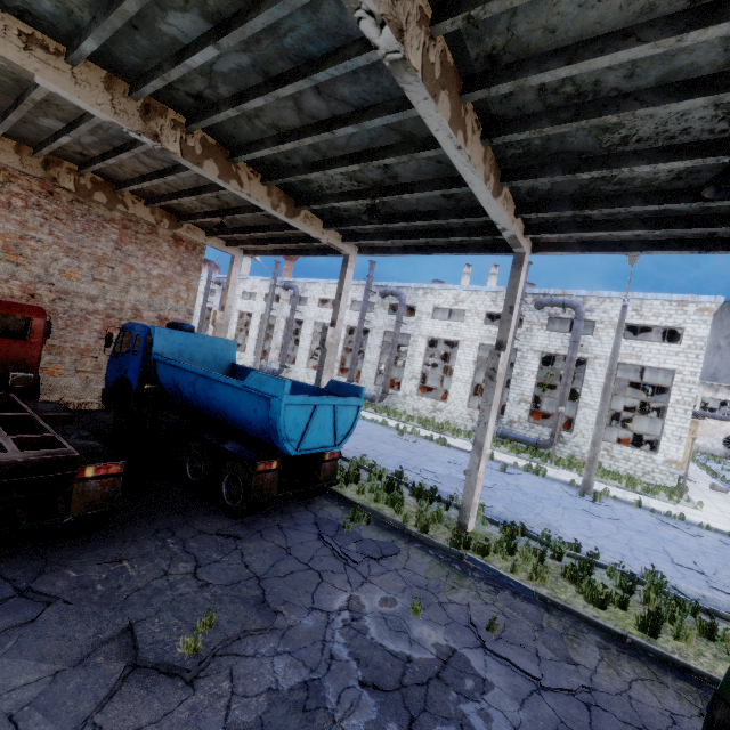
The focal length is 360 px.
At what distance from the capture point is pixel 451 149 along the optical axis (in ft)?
19.4

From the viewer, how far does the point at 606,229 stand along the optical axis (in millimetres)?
8109

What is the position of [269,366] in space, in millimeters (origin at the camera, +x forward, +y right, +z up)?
(42344, -11049, -198)

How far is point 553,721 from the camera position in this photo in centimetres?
459

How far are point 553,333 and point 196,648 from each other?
2667cm

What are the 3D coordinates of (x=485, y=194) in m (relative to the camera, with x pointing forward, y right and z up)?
(7.11, 2.34, 3.32)

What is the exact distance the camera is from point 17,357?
9.38 meters

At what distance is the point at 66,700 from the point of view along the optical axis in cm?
371

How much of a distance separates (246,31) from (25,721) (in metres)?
8.33

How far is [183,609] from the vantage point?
5.16m

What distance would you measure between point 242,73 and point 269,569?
28.7ft

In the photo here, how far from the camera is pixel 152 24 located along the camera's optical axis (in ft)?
18.3

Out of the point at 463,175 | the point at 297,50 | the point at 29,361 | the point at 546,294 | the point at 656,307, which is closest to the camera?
the point at 297,50

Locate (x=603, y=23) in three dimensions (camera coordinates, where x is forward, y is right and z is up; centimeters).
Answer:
(431, 282, 404)

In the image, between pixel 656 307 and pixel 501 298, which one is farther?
pixel 501 298

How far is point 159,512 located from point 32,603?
2.91 meters

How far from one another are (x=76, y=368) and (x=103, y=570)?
10949mm

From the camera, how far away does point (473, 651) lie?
217 inches

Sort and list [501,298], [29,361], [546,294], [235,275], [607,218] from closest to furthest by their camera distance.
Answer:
[607,218]
[29,361]
[235,275]
[546,294]
[501,298]

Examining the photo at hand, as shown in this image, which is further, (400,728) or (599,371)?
(599,371)

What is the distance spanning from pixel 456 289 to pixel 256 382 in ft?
81.7

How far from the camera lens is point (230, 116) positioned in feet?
23.9
